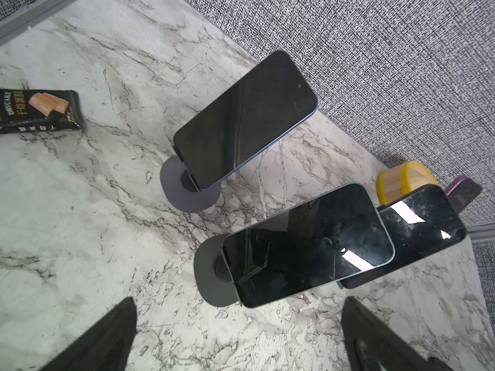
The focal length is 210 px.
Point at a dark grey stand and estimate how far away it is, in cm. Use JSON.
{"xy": [208, 270], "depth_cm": 25.8}
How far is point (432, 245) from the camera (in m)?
0.235
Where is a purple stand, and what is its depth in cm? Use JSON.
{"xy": [186, 193], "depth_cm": 27.7}
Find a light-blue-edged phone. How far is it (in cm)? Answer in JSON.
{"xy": [308, 244], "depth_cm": 18.9}
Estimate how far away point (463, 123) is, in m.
0.458
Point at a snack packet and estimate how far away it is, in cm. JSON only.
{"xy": [31, 112], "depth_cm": 21.1}
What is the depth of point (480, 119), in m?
0.442
